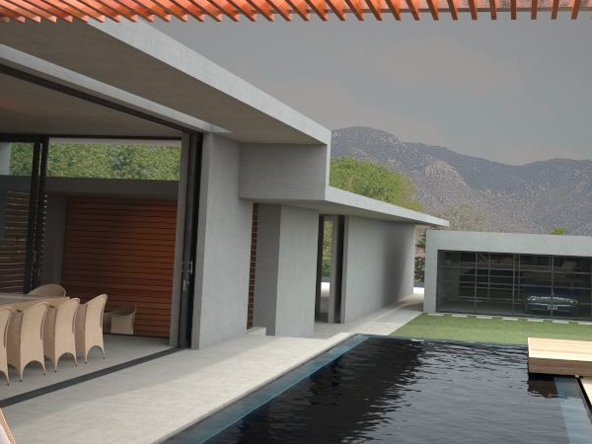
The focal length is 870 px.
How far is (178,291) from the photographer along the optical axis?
1339 cm

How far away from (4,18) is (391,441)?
4.80 meters

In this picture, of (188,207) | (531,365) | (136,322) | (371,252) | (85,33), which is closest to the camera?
(85,33)

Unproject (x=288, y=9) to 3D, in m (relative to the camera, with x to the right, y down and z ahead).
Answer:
(-0.04, -1.26, 5.10)

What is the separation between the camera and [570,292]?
1121 inches

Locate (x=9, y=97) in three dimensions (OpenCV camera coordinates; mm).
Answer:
(-3427, -1502, 10577)

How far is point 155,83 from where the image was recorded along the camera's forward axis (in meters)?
9.00

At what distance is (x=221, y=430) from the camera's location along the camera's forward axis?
8.09 meters

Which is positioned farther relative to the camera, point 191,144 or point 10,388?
point 191,144

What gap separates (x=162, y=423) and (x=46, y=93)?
13.6 feet

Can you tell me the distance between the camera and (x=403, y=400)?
9.85 meters

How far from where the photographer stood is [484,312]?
95.6 feet

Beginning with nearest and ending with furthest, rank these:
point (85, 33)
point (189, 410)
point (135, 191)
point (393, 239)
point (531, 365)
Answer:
1. point (85, 33)
2. point (189, 410)
3. point (531, 365)
4. point (135, 191)
5. point (393, 239)

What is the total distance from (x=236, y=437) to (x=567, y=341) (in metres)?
7.81

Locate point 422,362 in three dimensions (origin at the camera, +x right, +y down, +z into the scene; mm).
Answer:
(1859, 2049, 12847)

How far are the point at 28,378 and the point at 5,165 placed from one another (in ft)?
19.3

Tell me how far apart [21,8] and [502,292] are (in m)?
25.5

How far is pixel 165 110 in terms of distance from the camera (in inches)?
456

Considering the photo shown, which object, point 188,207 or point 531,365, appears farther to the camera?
point 188,207

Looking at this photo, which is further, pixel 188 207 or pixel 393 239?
pixel 393 239

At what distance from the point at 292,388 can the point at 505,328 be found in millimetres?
15892

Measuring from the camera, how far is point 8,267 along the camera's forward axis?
590 inches

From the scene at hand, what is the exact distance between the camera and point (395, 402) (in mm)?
9710
